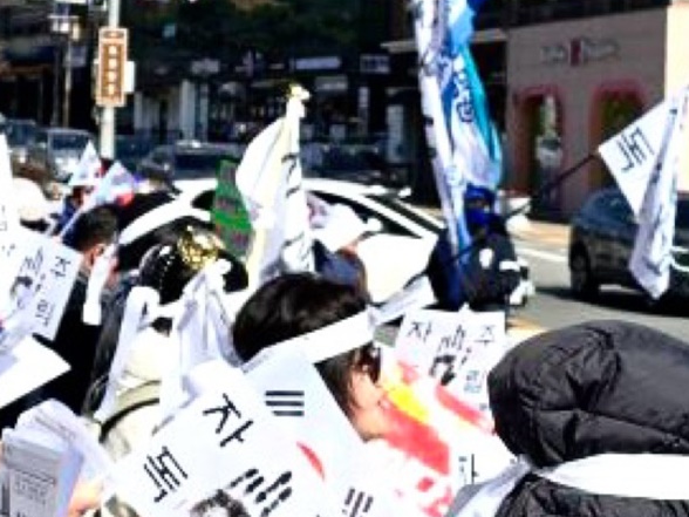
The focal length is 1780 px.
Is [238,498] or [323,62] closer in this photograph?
[238,498]

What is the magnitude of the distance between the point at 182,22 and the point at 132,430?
76799 mm

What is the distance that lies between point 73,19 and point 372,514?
59.9 m

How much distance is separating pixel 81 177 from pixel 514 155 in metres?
27.2

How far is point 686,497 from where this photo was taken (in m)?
2.35

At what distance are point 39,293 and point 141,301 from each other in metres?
0.76

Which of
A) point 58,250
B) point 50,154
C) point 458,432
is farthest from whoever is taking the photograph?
point 50,154

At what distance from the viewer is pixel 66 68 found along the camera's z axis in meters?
65.8

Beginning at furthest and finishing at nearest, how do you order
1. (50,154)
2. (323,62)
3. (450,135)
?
(323,62) > (50,154) > (450,135)

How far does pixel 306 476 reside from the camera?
3.07 meters

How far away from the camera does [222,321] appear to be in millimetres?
4601

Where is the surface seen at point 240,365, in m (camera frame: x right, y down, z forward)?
(-0.23, 0.23, 3.92)

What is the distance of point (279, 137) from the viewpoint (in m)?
7.37

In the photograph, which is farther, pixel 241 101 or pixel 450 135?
pixel 241 101

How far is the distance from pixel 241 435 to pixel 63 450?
18.2 inches

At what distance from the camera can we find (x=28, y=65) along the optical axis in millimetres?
79806

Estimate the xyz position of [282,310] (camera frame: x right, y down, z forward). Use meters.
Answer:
(-0.13, 0.11, 3.77)

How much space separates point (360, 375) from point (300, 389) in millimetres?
463

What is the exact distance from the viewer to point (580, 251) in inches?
976

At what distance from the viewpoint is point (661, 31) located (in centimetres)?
1433

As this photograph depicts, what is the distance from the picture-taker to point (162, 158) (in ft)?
96.5

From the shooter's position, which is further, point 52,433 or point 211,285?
point 211,285

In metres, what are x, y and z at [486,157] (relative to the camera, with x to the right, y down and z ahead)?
(0.64, -0.46, 8.21)
